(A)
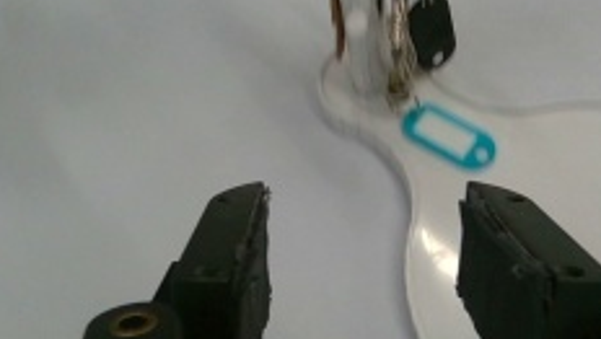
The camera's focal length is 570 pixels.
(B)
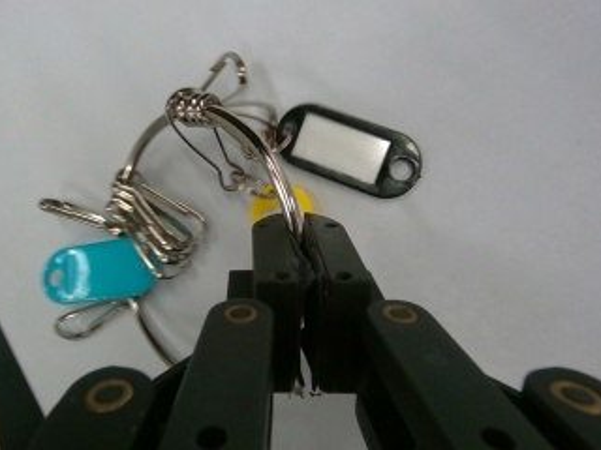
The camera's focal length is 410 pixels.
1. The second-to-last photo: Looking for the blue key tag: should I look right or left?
Right.
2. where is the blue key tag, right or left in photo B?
Left.
